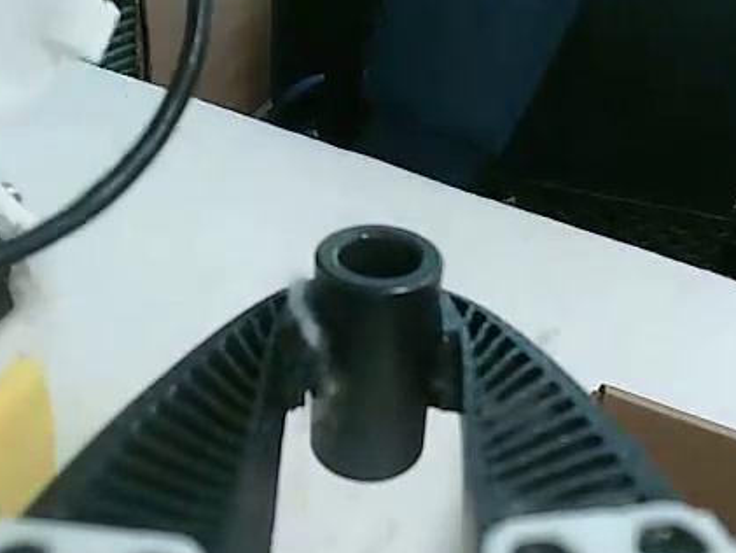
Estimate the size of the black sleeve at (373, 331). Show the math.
Actual size ~ 4.1 cm
Edges: (354, 226), (399, 474)
Size in the image = sqrt((399 - 354)**2 + (474 - 226)**2) = 252 px
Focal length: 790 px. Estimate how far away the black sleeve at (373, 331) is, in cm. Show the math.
Depth = focal length * actual size / size in the image = 790 * 4.1 / 252 = 12.9 cm
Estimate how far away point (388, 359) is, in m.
0.120
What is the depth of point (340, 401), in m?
0.124
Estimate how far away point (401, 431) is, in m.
0.126
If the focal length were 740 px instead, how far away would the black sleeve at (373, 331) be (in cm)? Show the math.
Depth = focal length * actual size / size in the image = 740 * 4.1 / 252 = 12.0 cm
